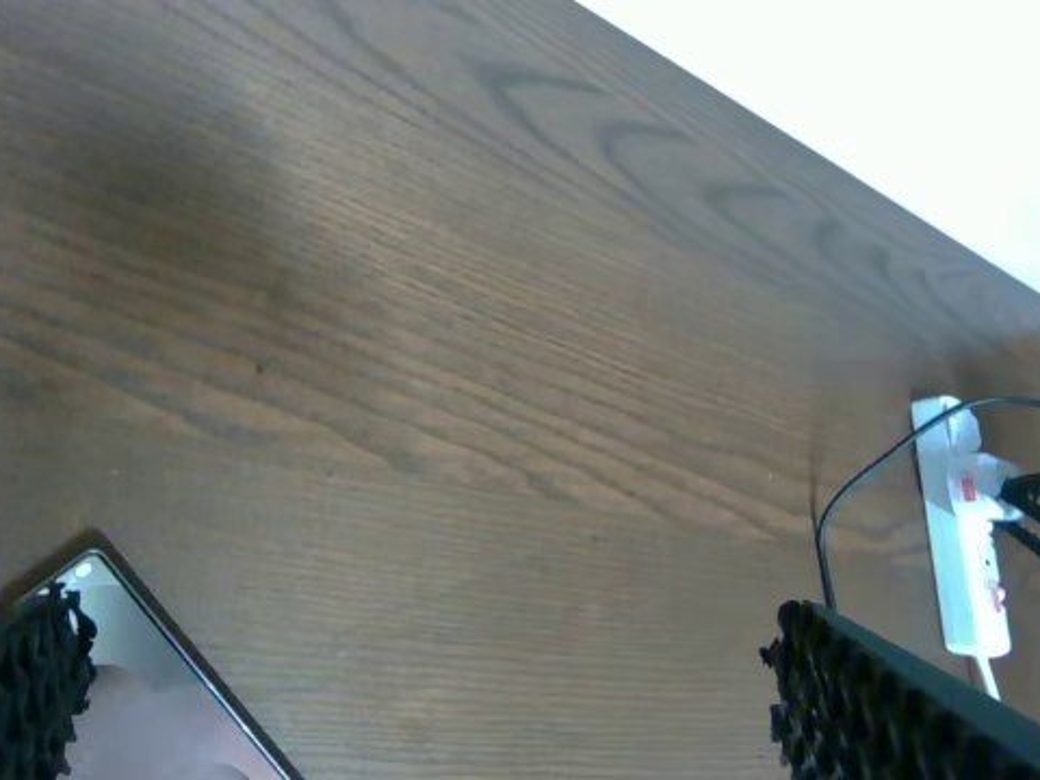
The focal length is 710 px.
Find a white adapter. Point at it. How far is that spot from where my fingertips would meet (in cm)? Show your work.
Where the fingertips would meet: at (438, 640), depth ≈ 9.5 cm
White adapter: at (963, 473), depth ≈ 55.9 cm
Ahead = object depth - fingertip depth = 55.9 - 9.5 = 46.4 cm
Right of the fingertips ≈ 41.5 cm
Down from the fingertips ≈ 3.2 cm
Total distance = √(ahead² + right² + down²) = √(46.4² + 41.5² + 3.2²) = 62.3 cm
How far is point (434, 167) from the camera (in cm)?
38.9
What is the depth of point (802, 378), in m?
0.53
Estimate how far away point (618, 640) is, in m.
0.38
